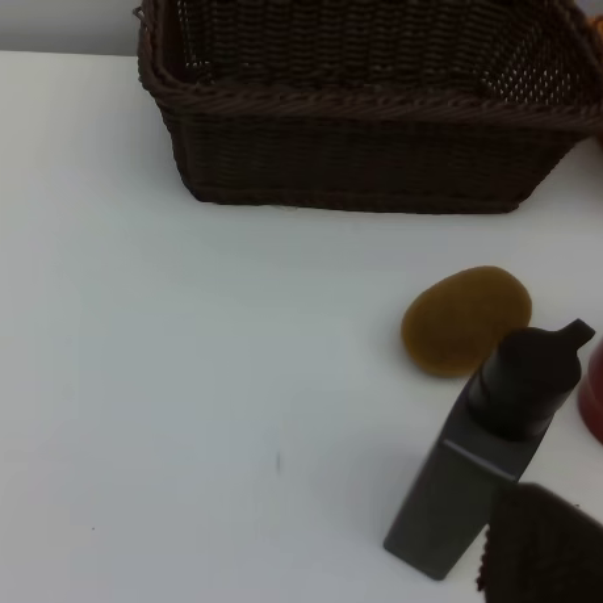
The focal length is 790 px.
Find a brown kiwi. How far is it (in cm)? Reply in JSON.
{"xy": [465, 322], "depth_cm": 48.2}
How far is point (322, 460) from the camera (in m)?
0.47
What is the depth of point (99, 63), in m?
0.74
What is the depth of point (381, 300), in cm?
55.9
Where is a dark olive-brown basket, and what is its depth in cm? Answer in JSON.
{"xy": [354, 158], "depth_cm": 56.3}
